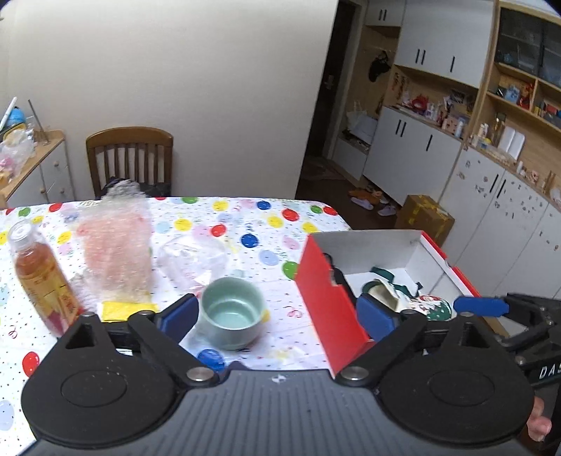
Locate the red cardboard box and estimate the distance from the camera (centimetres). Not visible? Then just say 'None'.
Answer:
(326, 299), 36.9 cm
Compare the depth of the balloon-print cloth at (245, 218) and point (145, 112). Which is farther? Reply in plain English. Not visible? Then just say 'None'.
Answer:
For the balloon-print cloth at (245, 218) versus point (145, 112), the deeper object is point (145, 112).
